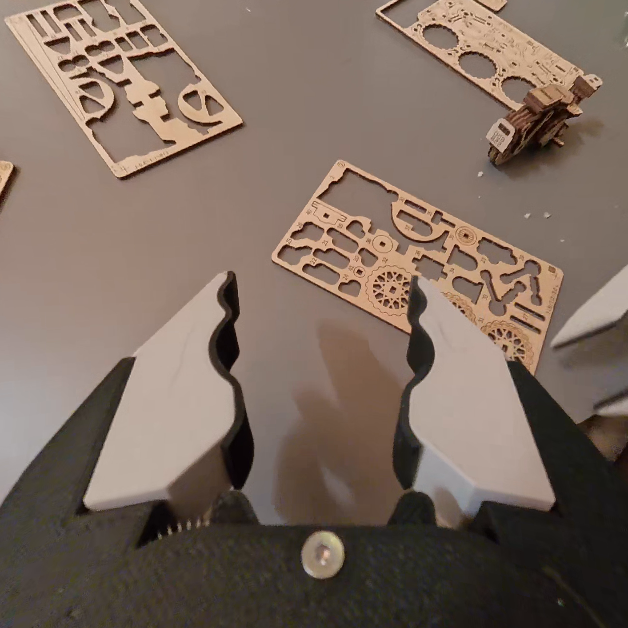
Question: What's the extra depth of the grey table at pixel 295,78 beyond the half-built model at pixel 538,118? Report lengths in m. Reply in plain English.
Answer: About 0.046 m.

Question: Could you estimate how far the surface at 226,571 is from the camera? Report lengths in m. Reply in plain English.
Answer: Somewhere near 0.049 m.

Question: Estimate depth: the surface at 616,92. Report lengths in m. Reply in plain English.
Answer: Close to 0.295 m.

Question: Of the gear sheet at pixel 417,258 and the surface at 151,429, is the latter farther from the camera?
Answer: no

